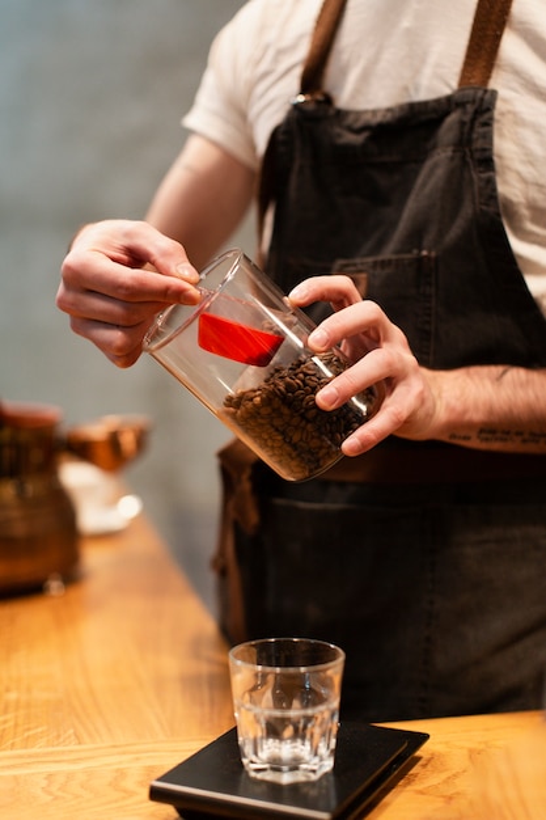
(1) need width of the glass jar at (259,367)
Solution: approximately 94 mm
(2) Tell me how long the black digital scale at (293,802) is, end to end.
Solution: approximately 163 mm
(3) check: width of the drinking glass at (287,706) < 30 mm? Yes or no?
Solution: no
